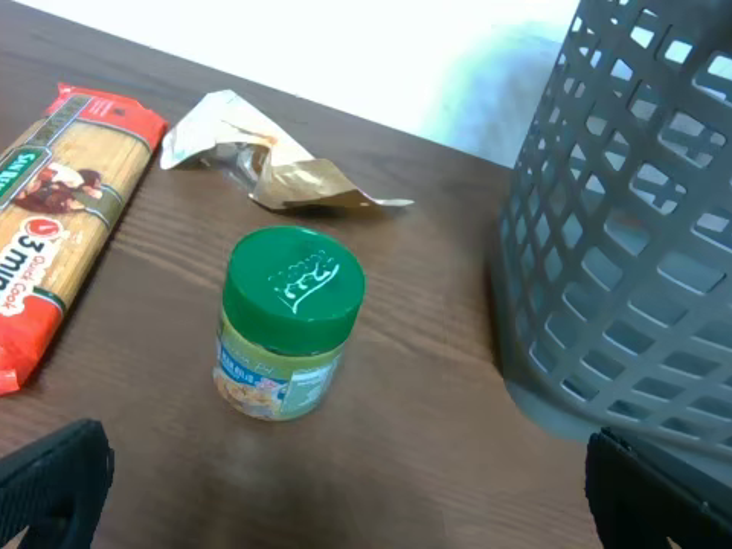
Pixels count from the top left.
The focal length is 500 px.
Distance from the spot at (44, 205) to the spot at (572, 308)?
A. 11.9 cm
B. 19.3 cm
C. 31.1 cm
C. 31.1 cm
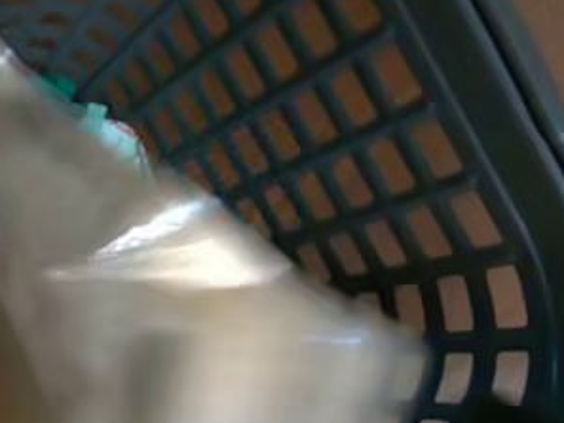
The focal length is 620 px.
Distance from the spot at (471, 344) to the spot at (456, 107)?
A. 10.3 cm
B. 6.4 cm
A. 10.3 cm
